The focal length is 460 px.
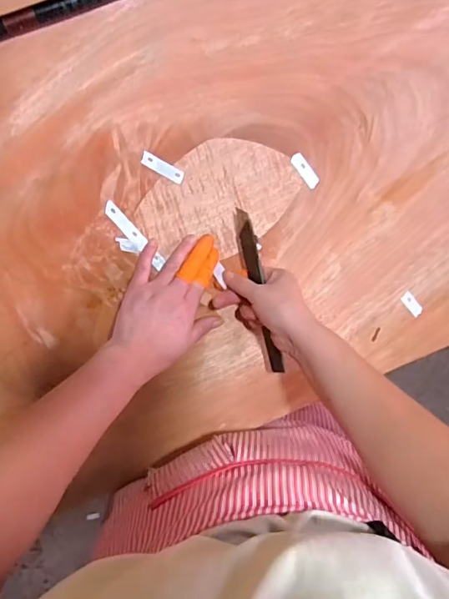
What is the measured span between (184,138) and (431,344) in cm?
38.6

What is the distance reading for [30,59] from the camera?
18.27 inches

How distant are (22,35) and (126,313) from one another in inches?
11.49

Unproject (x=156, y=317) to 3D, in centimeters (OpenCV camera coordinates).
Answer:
(-6.7, 1.8, 46.1)

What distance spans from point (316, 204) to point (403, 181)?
107mm

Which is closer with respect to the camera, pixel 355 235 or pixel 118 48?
pixel 118 48

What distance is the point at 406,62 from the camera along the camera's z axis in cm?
52.3

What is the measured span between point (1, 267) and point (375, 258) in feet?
1.366

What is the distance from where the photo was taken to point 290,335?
0.439 m

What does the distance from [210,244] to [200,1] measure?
247mm

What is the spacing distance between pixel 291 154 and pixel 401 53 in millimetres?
169

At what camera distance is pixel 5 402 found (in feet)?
1.668

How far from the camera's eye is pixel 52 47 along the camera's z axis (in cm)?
46.4

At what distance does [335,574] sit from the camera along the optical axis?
22.8cm

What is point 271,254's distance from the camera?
0.524 metres

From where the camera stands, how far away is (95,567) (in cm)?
28.4

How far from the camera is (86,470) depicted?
1.652 ft

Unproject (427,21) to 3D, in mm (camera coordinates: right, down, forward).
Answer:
(226, -310, 517)

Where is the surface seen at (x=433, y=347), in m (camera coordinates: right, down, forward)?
(0.261, 0.060, 0.580)
